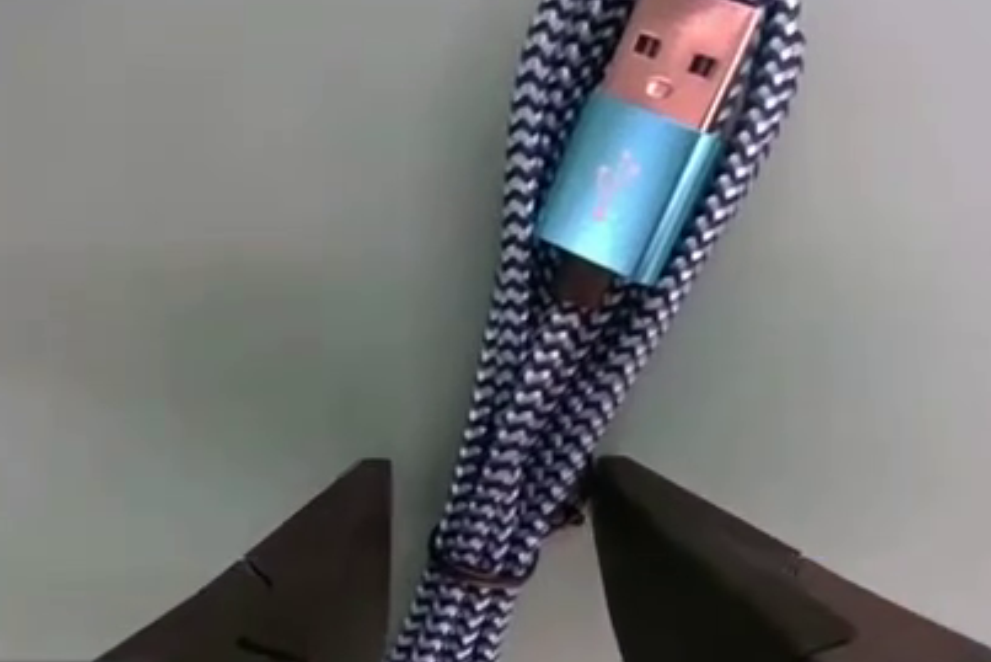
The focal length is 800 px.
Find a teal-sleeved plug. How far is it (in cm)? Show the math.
Pixel: (633, 175)
Opposite edges: (587, 103), (716, 159)
Size in the image = √((716 − 587)² + (159 − 103)²) = 141 px
True size ≈ 1.5 cm
Depth = focal length × true size ÷ size in the image = 800 × 1.5 ÷ 141 = 8.5 cm
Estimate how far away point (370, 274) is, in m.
0.11
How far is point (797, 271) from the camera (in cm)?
10.6
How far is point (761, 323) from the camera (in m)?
0.11
